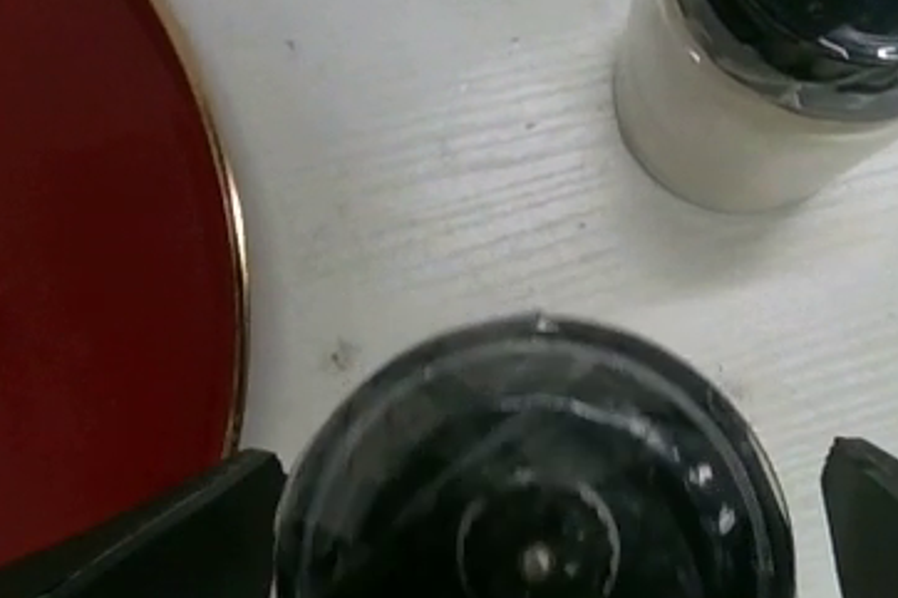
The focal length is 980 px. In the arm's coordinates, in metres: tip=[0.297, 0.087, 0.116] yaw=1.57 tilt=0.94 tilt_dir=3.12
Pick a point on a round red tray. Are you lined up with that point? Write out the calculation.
Round red tray: pixel (16, 251)
Going straight down, the gripper lands at: (552, 467)
Error right in the image ≈ -0.134 m
Error up in the image ≈ 0.051 m
Image right, in the arm's axes = (cos(yaw), sin(yaw)) = (cos(1.57), sin(1.57)) = (0.001, 1.000)
Image up, in the arm's axes = (-sin(yaw), cos(yaw)) = (-1.000, 0.001)
Move = error right × image right + error up × image up = -0.134 × (0.001, 1.000) + 0.051 × (-1.000, 0.001) = (-0.051, -0.134) m
Goal = tip + move = (0.297, 0.087) + (-0.051, -0.134) = (0.246, -0.047) m
Distance to move = √((-0.051)² + (-0.134)²) = 0.143 m
Lined up (within 0.02 m)? 0.143 ≥ 0.02, so no
